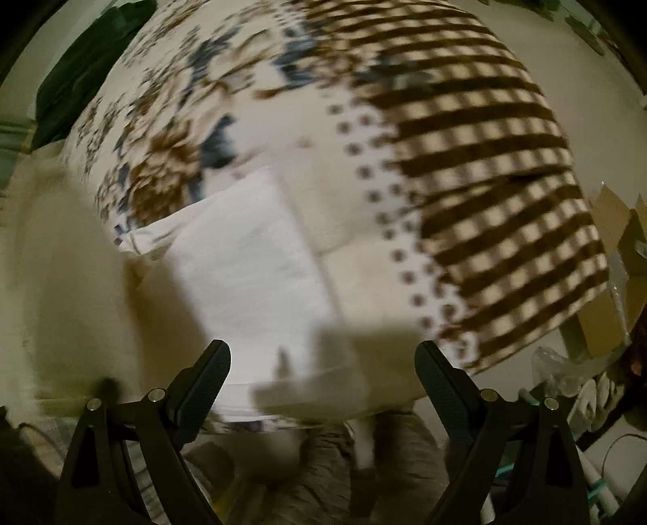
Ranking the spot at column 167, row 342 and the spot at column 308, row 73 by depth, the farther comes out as the spot at column 167, row 342.
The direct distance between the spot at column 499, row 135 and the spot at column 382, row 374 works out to 248 mm.
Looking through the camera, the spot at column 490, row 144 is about 157 mm away.
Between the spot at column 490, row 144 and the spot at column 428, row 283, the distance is 140 mm.
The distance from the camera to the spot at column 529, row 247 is 166 mm.
